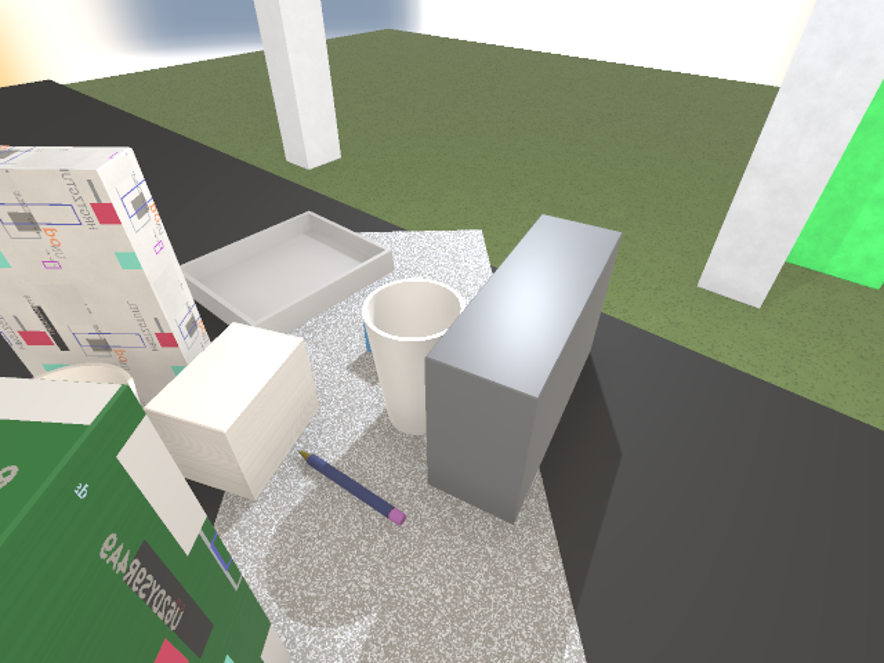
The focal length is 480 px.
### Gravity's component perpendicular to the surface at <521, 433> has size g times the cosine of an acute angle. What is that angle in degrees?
around 90 deg

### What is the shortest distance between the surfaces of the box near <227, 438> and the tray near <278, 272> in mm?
around 53 mm

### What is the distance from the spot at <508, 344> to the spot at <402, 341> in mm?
around 68 mm

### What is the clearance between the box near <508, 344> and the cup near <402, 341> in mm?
around 5 mm

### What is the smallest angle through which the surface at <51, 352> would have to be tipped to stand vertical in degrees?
around 0 deg

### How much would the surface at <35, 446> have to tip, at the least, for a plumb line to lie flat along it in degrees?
around 90 deg

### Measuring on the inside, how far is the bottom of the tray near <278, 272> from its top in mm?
around 22 mm

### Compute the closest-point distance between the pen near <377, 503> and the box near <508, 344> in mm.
around 28 mm

